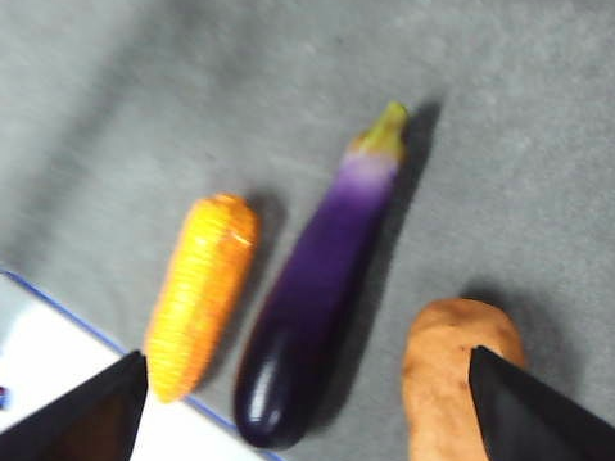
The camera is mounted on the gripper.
How far away does the spot at pixel 265,313 sit from the point where this was shot?
31.7 cm
I want to know how far the spot at pixel 313,265 is from the camera.
31.1 cm
Let me know the depth of the spot at pixel 244,226.
35.5 cm
What's the distance from my viewpoint to the spot at pixel 301,62?
39.2 cm
Tell me how far into the scene the spot at pixel 302,398 sits, measured from the camera.
30.7 cm
